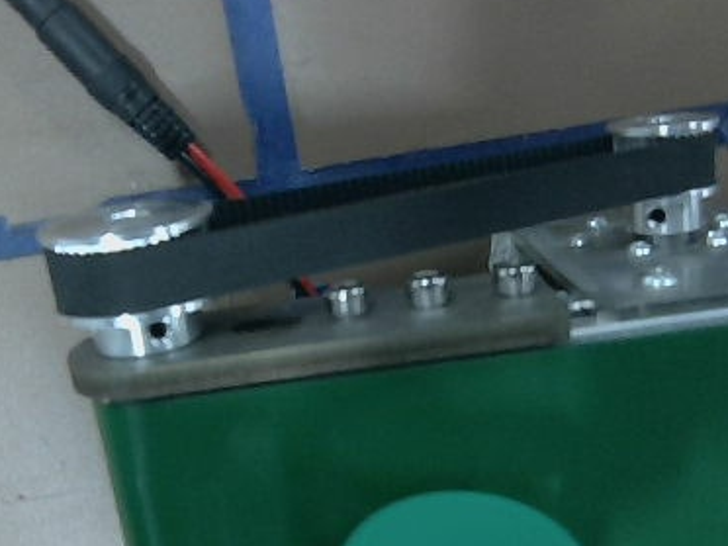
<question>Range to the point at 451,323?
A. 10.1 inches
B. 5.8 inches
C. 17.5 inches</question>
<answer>B</answer>
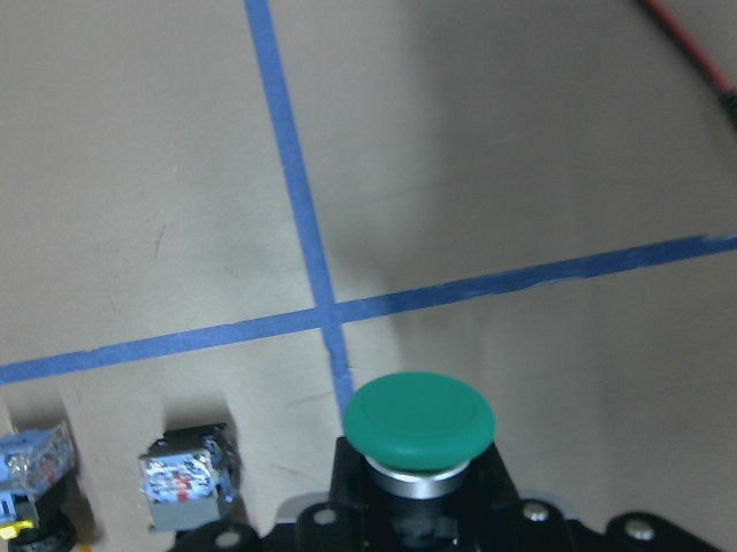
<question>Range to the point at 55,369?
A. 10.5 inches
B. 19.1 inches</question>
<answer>A</answer>
